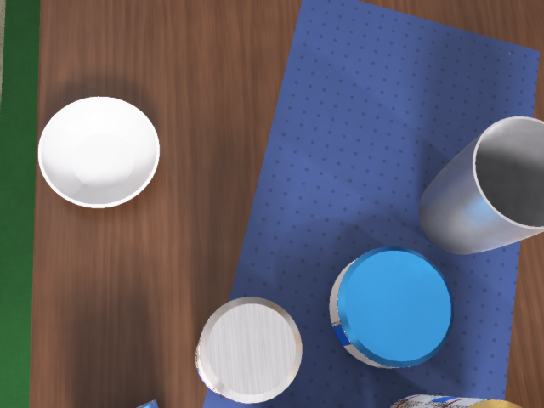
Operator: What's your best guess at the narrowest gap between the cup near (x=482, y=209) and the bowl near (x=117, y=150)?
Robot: 20.2 centimeters.
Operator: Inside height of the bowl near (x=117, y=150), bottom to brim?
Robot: 2.1 centimeters.
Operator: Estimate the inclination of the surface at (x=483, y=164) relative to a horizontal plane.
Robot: 86 deg.
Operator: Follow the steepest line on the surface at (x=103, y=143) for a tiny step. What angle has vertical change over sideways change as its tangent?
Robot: 0 deg.
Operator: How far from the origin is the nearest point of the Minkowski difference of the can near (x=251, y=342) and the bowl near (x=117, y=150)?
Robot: 10.6 centimeters.
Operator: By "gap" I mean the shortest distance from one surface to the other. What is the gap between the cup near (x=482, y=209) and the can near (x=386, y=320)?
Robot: 2.3 centimeters.
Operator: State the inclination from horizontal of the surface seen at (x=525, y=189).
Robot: 87 deg.
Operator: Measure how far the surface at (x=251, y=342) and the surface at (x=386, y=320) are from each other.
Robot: 14.5 centimeters.
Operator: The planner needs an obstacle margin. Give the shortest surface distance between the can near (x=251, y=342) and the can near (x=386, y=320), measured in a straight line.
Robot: 4.9 centimeters.
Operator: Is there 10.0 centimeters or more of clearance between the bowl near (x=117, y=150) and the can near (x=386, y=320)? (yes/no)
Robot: Yes.
